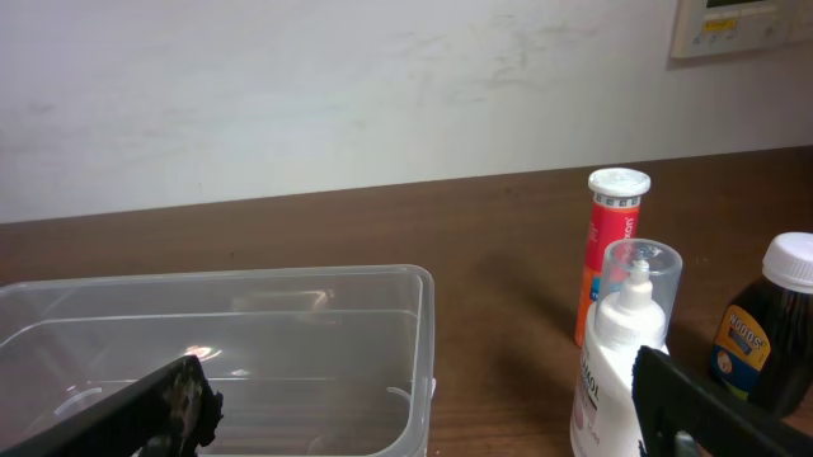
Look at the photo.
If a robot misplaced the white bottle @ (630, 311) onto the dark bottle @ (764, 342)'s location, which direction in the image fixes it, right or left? Left
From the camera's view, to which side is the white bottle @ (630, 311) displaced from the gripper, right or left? Right
